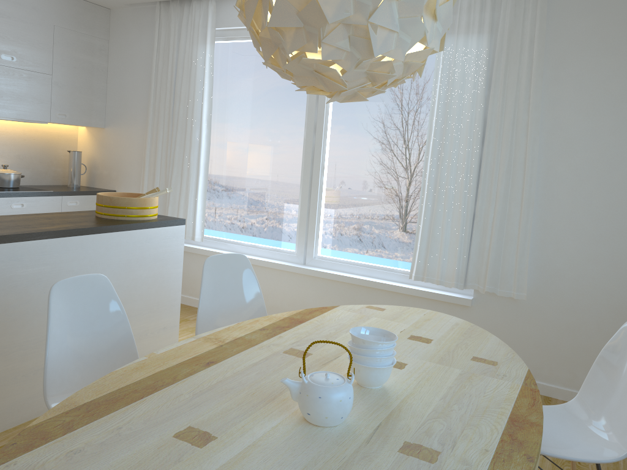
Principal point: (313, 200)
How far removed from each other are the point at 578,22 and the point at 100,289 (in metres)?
3.13

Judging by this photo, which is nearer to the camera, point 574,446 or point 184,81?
point 574,446

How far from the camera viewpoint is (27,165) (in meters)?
5.10

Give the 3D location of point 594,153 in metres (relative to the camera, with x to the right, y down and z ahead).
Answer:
(1.73, -0.29, 3.34)

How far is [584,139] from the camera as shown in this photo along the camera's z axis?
3360 mm

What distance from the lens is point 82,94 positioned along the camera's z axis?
5.10 metres

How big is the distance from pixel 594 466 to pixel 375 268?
1891 millimetres

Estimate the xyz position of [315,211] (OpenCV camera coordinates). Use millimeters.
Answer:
(17, 85, 4339)

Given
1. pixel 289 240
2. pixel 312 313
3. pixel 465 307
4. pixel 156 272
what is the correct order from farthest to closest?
pixel 289 240, pixel 465 307, pixel 156 272, pixel 312 313

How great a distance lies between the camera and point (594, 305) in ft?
11.0

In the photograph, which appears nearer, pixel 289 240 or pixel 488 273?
pixel 488 273

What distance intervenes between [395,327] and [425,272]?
1.52 meters

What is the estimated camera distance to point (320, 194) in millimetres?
4331

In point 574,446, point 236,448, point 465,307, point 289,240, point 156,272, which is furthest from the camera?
point 289,240

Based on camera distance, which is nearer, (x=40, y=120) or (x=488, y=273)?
(x=488, y=273)

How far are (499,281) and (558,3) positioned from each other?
1.80 metres

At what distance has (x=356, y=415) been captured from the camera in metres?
1.46

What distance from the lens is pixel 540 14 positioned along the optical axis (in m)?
3.38

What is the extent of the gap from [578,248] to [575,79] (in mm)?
1058

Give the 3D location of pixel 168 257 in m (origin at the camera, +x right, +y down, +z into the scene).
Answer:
(-0.93, 0.36, 3.46)

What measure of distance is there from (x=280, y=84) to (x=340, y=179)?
97 centimetres

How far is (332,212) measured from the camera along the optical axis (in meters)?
4.30

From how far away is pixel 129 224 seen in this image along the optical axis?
10.3 feet
